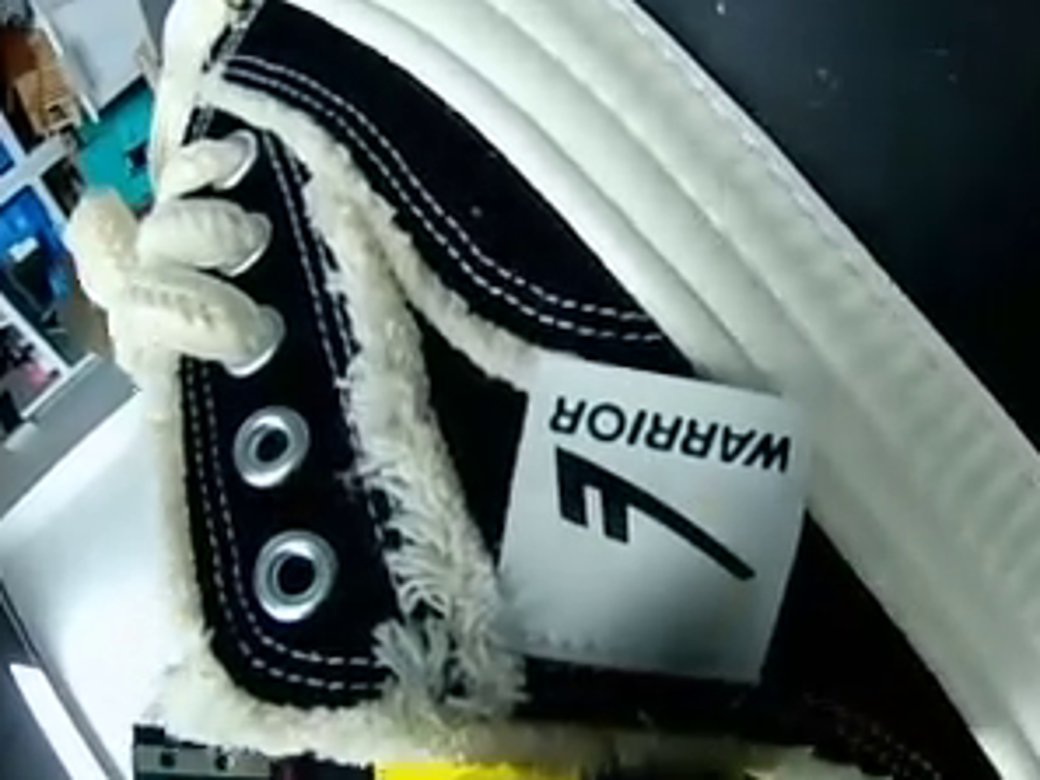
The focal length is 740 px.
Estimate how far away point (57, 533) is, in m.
2.826
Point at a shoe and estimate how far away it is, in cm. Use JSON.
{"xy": [491, 323], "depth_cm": 9.1}
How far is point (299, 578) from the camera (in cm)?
8.1
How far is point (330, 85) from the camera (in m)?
0.101
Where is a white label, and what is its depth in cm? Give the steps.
Pixel: (653, 487)
Edges: (627, 667), (678, 378)
Apparent size = √((678 - 627)² + (667 - 378)²) = 293 px
Physical size ≈ 3.3 cm
Distance from the camera = focal length × physical size / apparent size = 740 × 3.3 / 293 = 8.3 cm
